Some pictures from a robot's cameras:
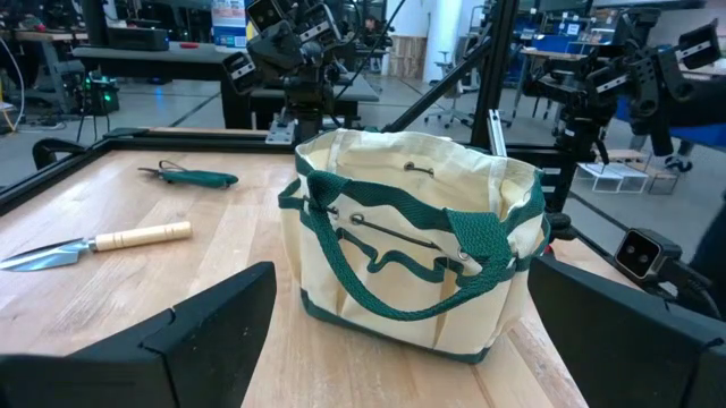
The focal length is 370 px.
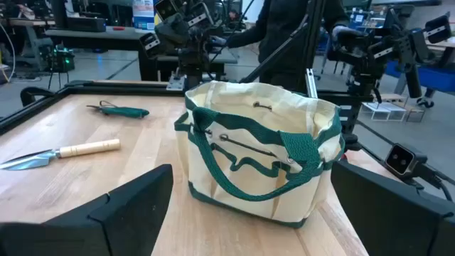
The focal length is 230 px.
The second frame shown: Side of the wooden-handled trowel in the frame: left.
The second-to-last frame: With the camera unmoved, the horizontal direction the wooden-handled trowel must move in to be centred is right.
